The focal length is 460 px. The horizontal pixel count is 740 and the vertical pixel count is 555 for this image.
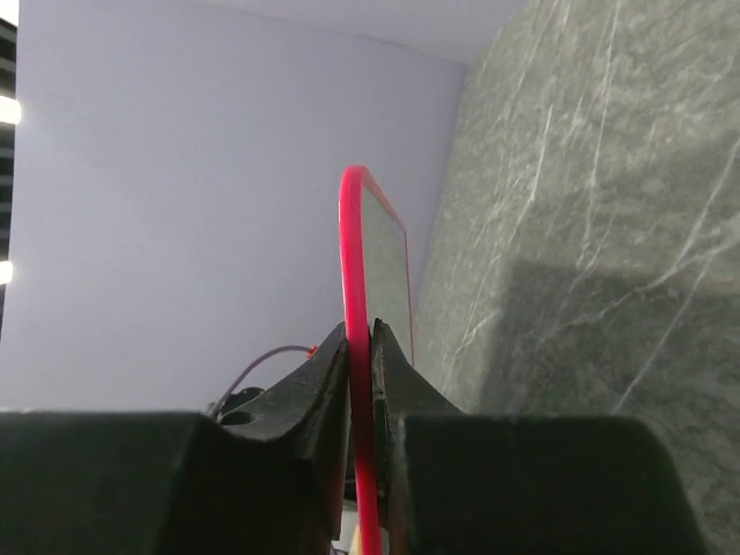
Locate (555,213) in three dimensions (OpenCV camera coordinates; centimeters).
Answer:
(16.2, -5.7, 41.7)

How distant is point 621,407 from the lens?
282 mm

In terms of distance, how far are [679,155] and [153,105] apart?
35.97 inches

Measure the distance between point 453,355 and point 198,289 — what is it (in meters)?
0.576

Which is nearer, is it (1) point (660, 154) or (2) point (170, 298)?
(1) point (660, 154)

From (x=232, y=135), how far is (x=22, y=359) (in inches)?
25.30

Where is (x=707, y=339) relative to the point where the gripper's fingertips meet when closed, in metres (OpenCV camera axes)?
(0.172, 0.014, 0.079)

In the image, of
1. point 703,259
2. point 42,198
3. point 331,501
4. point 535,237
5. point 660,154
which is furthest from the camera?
point 42,198

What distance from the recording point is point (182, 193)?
3.008ft

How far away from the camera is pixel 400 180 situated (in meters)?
0.951

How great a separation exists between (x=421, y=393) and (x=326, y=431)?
0.064 feet

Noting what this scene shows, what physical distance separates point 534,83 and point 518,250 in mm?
202

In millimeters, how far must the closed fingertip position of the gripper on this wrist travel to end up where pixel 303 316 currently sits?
850

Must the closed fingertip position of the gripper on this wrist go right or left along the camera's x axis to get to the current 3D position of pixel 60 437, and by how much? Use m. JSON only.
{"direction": "left", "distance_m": 0.019}

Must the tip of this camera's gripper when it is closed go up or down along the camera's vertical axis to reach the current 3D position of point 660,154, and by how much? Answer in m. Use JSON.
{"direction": "up", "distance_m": 0.096}

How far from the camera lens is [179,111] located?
0.893m

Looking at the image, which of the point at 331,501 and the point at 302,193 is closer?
the point at 331,501

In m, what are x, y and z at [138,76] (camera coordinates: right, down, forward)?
(-0.468, -0.385, 0.872)

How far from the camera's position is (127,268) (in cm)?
92.7

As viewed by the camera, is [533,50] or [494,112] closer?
[533,50]

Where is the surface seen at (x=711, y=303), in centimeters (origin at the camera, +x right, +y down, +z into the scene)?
(17.0, 1.4, 23.0)

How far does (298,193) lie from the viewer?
94.1 cm

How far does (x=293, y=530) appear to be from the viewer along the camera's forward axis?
65mm

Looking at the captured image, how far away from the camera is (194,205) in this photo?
923 millimetres

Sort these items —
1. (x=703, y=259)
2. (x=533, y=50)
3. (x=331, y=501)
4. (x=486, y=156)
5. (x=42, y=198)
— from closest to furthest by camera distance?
(x=331, y=501) → (x=703, y=259) → (x=533, y=50) → (x=486, y=156) → (x=42, y=198)

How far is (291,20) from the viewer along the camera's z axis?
88.1cm

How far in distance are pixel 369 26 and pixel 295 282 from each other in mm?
522
